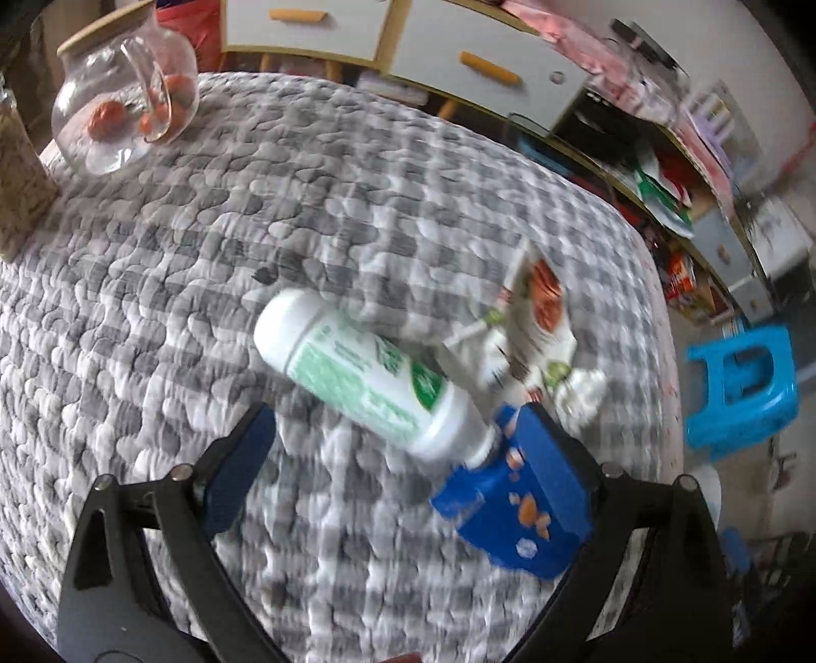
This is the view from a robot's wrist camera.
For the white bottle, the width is 3 centimeters.
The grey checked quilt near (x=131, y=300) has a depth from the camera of 13 centimeters.
